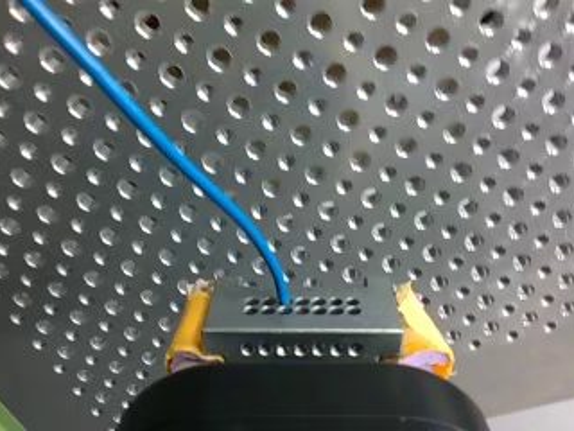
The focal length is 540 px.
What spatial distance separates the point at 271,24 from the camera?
0.203 metres

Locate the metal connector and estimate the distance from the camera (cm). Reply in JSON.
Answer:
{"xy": [304, 315], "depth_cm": 11.3}

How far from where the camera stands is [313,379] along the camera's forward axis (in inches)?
3.25

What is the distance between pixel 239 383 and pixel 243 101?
0.158 meters

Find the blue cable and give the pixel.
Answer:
[169,149]

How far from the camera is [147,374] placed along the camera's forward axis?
0.308 metres

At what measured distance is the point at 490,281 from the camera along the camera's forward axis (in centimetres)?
27.1

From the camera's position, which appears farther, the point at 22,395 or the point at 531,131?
the point at 22,395

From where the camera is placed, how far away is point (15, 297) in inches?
10.80

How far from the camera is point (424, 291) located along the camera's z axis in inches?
10.79

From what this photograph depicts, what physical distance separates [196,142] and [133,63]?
39 millimetres

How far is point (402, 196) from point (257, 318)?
0.146 m

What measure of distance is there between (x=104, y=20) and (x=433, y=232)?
6.54 inches

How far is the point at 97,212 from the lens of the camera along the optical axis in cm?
24.6

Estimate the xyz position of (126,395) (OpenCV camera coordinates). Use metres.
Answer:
(-0.094, 0.106, 0.315)

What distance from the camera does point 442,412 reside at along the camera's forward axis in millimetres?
77

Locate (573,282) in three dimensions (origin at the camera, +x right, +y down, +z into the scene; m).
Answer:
(0.145, 0.034, 0.272)

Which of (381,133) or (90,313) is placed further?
(90,313)

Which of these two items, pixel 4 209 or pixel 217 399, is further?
pixel 4 209
